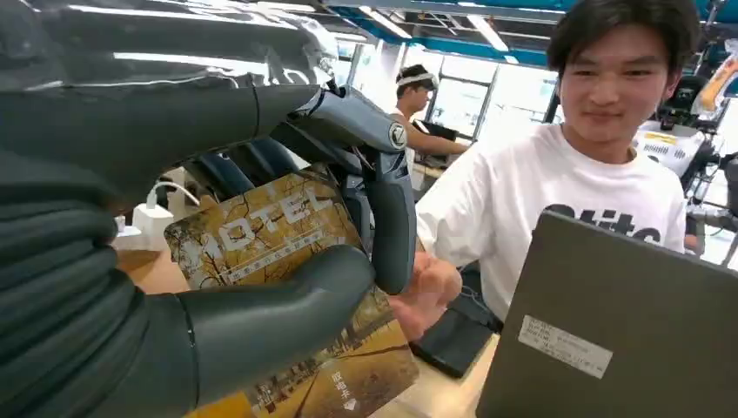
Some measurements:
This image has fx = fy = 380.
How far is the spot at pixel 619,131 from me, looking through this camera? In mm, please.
566 mm.
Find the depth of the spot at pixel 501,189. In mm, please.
631 mm.
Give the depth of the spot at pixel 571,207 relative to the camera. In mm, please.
599 mm.
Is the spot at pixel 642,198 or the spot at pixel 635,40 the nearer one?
The spot at pixel 635,40.
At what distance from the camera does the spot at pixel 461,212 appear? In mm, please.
632 mm.
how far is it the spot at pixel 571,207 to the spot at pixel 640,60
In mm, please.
224 mm.
